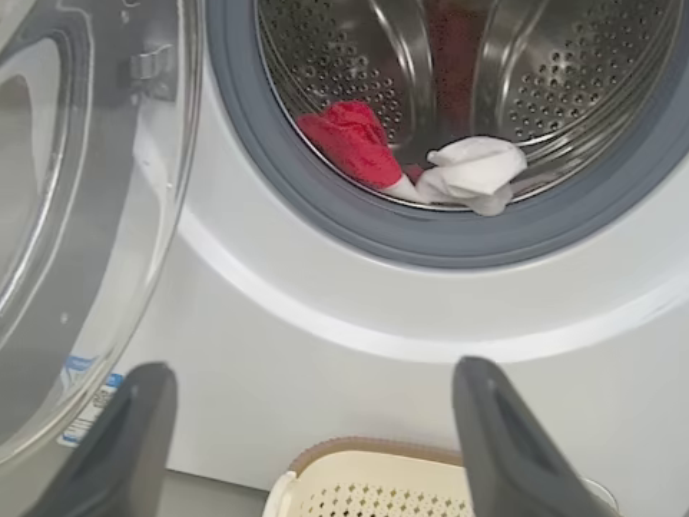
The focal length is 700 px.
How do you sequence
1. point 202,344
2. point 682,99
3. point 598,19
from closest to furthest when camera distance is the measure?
point 682,99
point 202,344
point 598,19

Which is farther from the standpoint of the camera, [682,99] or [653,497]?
[653,497]

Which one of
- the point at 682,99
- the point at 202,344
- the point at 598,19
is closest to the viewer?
the point at 682,99

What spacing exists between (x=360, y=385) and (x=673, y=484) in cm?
29.3

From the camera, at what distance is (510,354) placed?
1.866 ft

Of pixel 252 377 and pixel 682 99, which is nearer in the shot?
pixel 682 99

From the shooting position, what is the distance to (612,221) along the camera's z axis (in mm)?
522

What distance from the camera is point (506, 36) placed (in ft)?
2.646

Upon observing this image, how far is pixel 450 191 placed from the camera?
1.958 feet

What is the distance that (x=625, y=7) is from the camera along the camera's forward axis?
30.72 inches

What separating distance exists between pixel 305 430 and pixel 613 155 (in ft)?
1.148

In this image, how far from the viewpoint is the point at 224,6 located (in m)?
0.475

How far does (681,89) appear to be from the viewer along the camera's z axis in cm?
46.8

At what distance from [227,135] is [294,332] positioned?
0.171m

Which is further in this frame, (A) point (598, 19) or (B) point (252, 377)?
(A) point (598, 19)

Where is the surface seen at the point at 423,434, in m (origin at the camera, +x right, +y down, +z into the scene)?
(0.072, 0.160, 0.618)

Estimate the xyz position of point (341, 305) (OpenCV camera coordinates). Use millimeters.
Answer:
(-1, 41, 583)

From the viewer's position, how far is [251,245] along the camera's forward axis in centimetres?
56.5

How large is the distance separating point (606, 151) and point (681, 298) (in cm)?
12.3

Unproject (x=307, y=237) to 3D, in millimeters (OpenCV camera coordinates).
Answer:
(-29, -16, 559)

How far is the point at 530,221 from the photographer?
1.747 feet

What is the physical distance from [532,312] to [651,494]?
0.726ft

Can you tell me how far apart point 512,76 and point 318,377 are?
438 millimetres
